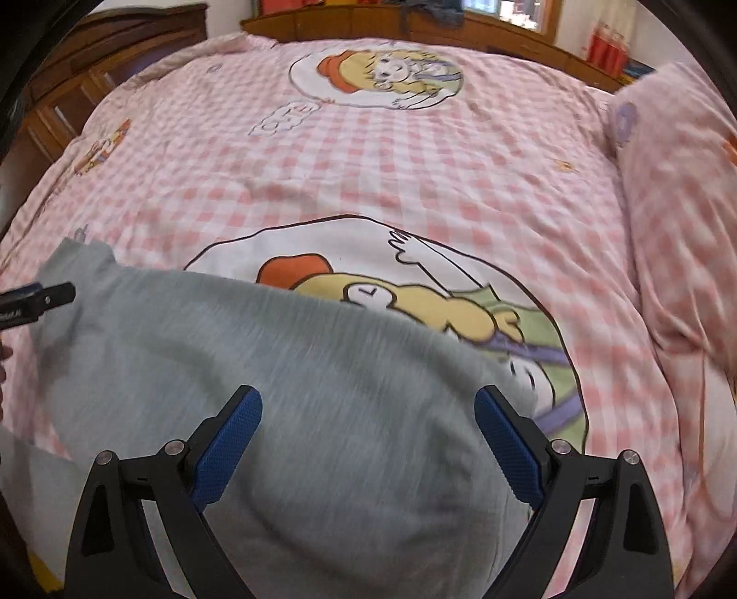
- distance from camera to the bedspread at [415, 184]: 258 mm.
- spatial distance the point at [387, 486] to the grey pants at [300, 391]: 74 mm.
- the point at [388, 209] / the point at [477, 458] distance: 201 mm.
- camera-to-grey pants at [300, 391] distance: 158 mm.
